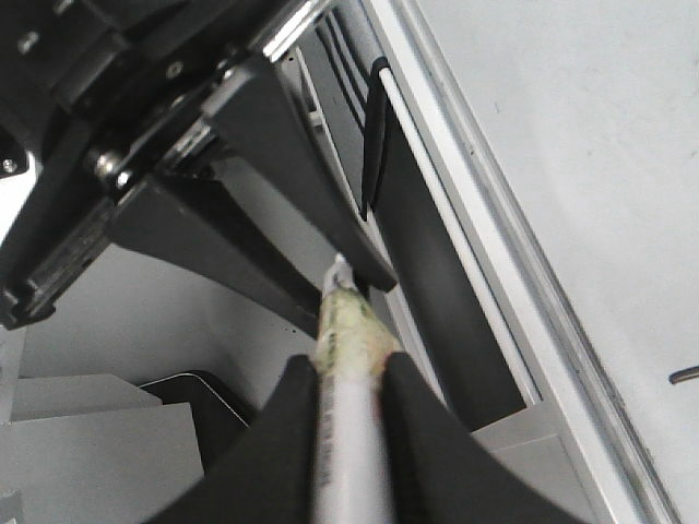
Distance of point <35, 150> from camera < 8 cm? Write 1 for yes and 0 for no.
0
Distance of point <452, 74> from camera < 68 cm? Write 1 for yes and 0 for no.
1
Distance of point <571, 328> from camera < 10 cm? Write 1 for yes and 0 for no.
0
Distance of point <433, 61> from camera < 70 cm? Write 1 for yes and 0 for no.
1
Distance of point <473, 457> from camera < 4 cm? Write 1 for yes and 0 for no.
0
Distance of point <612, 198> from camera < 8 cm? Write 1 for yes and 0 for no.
0
